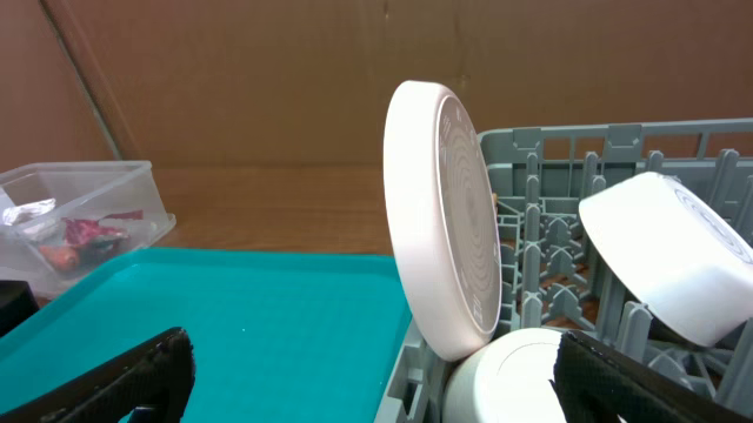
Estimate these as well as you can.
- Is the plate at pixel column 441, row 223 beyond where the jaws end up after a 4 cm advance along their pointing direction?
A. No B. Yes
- B
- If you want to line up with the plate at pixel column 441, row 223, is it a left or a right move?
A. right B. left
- A
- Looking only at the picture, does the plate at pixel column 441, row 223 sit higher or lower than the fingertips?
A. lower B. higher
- B
